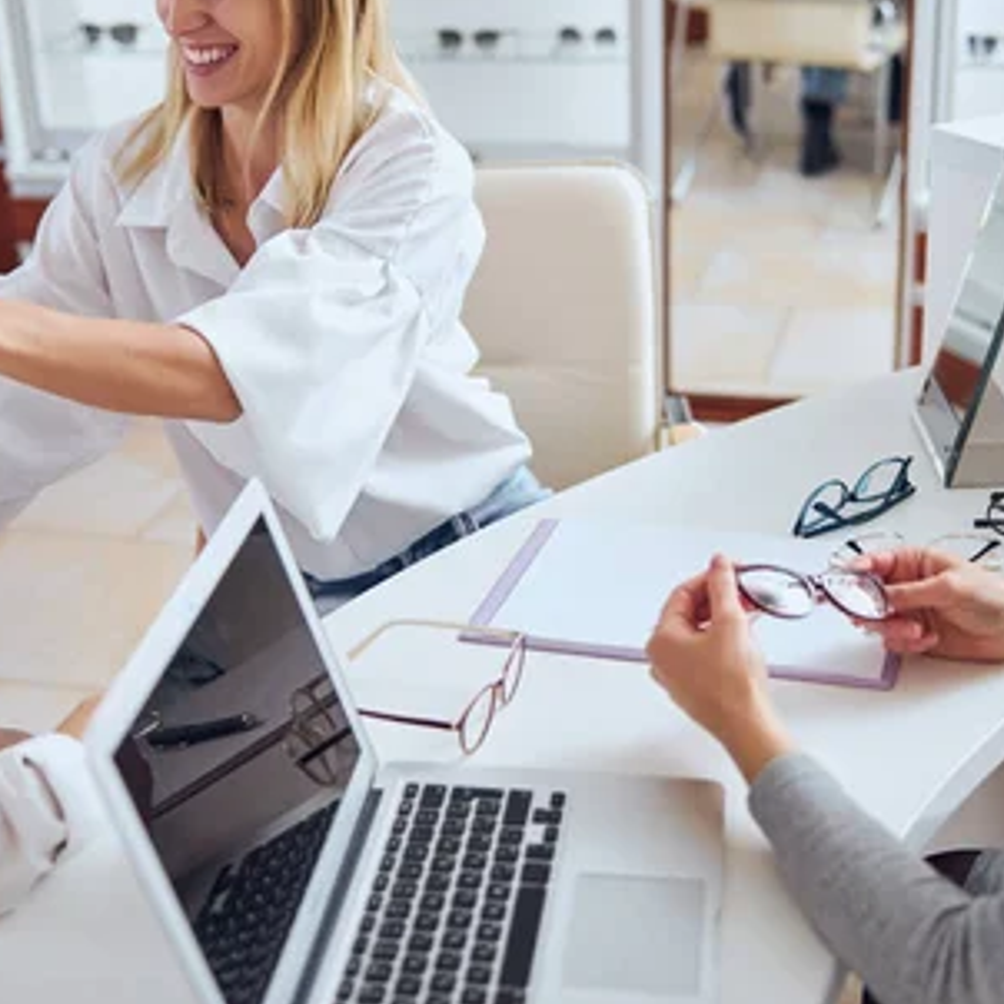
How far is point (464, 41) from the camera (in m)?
3.857
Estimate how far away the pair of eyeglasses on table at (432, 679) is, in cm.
128.9
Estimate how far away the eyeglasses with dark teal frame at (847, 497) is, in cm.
161.7
